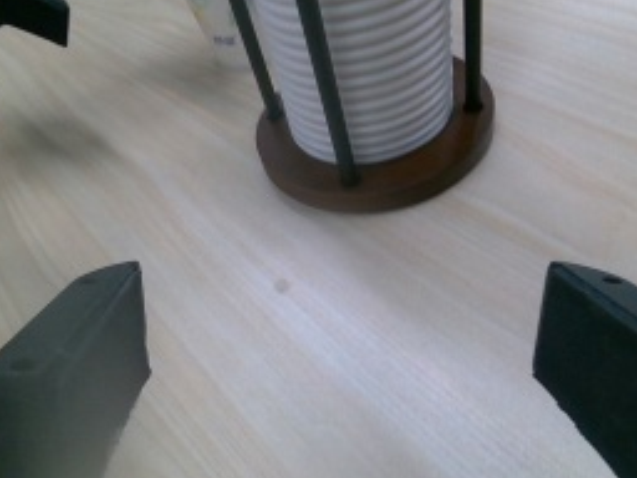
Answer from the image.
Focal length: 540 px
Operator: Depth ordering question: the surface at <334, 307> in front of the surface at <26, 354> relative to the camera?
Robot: no
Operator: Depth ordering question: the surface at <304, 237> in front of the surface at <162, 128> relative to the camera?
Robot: yes
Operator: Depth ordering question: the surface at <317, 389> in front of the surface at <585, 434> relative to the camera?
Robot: no
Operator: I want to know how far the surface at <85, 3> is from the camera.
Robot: 44.5 cm
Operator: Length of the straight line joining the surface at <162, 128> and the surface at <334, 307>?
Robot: 16.2 cm
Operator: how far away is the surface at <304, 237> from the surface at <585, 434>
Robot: 14.9 cm
